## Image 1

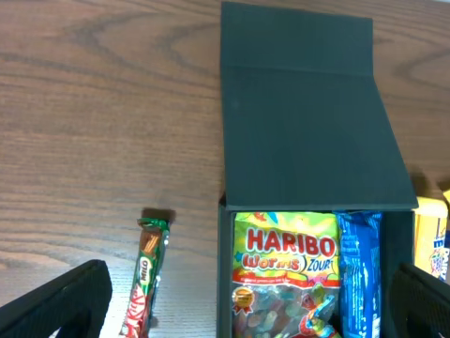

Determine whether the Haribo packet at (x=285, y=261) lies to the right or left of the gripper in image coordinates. right
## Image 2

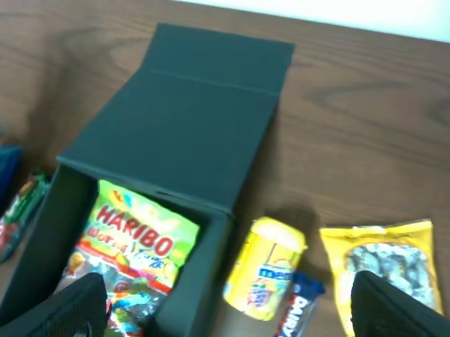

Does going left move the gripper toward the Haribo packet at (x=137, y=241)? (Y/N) Y
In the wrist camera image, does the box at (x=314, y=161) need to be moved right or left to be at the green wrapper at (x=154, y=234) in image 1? left
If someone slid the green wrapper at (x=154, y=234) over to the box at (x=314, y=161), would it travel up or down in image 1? up
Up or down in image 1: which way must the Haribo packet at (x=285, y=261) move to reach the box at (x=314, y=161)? up
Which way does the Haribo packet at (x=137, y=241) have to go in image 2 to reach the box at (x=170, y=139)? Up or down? up
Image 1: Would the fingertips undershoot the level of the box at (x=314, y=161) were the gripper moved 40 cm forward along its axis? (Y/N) N
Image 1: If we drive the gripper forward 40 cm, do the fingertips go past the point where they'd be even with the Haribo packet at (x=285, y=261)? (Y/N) Y
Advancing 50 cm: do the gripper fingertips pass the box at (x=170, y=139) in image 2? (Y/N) Y
